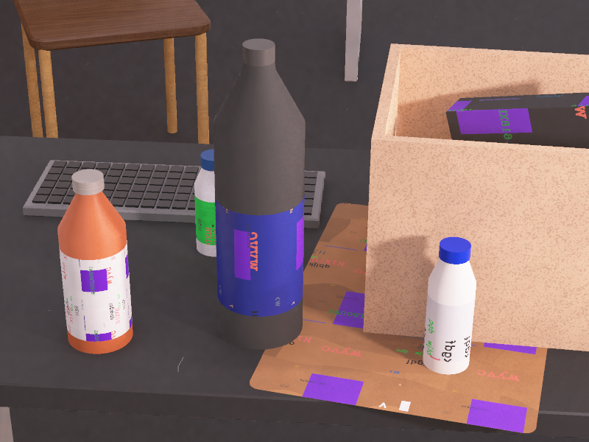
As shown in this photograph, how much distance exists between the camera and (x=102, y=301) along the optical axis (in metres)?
1.215

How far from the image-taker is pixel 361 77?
153.79 inches

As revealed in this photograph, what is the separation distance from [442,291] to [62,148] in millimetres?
687

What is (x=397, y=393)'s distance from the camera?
3.903ft

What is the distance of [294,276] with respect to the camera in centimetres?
123.0

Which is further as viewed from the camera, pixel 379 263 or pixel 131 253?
pixel 131 253

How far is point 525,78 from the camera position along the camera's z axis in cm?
138.6

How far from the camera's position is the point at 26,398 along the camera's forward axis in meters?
1.205

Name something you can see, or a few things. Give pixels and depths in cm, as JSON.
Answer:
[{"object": "bottle", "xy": [259, 205], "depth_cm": 117.2}]

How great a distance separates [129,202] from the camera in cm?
149.1

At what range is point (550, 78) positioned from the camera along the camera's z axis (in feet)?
4.532

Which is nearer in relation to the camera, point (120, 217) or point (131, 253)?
point (120, 217)

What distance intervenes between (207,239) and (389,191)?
0.286 metres

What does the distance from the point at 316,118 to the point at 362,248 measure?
7.288 feet

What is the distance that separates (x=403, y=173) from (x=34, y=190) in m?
0.544

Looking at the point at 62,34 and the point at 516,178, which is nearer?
the point at 516,178

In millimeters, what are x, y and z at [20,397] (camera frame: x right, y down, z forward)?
(-267, 172, 1204)

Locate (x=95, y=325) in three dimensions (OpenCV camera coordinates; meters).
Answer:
(-0.198, 0.104, 1.226)
